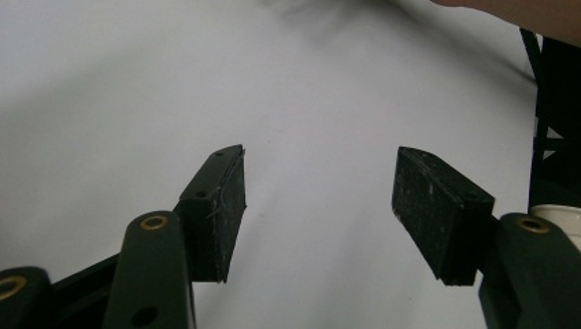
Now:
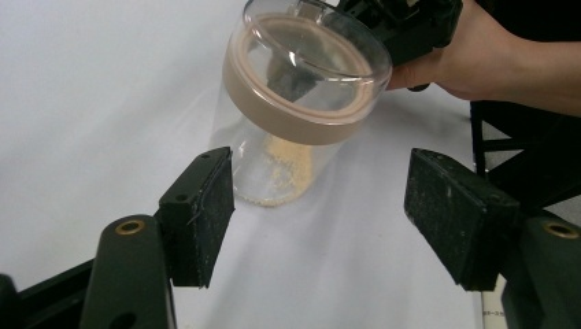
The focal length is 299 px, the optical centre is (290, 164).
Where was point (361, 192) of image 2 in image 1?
[420, 138]
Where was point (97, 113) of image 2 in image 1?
[192, 28]
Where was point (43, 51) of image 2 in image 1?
out of view
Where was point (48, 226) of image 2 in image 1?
[153, 114]
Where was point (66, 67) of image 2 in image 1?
out of view
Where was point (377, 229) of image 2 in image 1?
hidden
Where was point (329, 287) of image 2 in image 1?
[384, 212]
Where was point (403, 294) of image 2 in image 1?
hidden
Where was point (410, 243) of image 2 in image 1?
hidden
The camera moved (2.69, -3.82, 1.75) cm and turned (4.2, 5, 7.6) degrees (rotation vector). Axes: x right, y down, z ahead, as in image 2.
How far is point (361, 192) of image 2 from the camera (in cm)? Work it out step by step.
In image 1: (420, 138)
Lens distortion: small
With the camera's turn undone = (420, 138) rotated by (-4.2, -5, -7.6) degrees = (387, 146)
Disparity in y = 146 - 192 = -46 px
Pixels from centre = 146 - 164 = -18 px
Depth = (focal length × move down - pixels from centre × move ahead) / disparity = (299 × (-3.82) - (-18) × 1.75) / (-46) = (-1142.18 - (-31.5)) / (-46) = -1110.68 / (-46) = 24.1 cm
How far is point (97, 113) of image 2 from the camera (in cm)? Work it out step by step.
In image 1: (192, 28)
Lens distortion: small
With the camera's turn undone = (192, 28) rotated by (-4.2, -5, -7.6) degrees = (150, 65)
Disparity in x = 150 - 97 = 53 px
Pixels from centre = 150 - 290 = -140 px
Depth = (focal length × move right - pixels from centre × move ahead) / disparity = (299 × 2.69 - (-140) × 1.75) / 53 = (804.31 - (-245)) / 53 = 1049.31 / 53 = 19.8 cm
